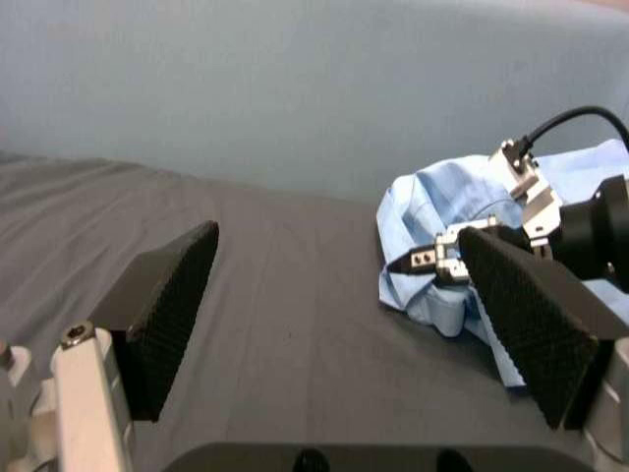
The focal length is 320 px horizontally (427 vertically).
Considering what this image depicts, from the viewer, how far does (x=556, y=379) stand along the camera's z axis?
8.1 cm

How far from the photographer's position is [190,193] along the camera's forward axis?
59.4 cm

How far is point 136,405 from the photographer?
0.267ft

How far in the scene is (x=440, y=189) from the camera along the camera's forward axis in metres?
0.42

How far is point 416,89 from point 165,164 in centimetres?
58.3

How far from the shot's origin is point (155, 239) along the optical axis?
1.500ft

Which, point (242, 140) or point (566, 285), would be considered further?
point (242, 140)

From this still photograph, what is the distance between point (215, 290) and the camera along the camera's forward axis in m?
0.39

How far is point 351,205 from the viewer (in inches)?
24.44

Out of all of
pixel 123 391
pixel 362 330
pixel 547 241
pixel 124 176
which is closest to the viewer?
pixel 123 391

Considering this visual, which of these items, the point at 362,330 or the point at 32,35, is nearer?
the point at 362,330

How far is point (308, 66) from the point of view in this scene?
26.80 inches

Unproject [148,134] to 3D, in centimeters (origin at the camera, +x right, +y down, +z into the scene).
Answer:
(-37.3, -17.8, 72.2)

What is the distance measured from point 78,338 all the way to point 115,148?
2.588ft

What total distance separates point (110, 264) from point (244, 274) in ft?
0.55

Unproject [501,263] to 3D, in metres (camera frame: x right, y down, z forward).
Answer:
(0.062, 0.006, 0.103)

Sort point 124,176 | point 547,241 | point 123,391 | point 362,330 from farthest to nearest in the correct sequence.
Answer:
point 124,176
point 362,330
point 547,241
point 123,391

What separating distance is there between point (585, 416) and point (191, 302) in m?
0.11

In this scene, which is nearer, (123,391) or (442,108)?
(123,391)

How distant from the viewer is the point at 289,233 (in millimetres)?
512

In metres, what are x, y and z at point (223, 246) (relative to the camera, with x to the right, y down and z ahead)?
(-0.128, 0.009, 0.462)

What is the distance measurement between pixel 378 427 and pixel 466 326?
6.28 inches

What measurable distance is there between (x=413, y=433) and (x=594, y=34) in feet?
2.52
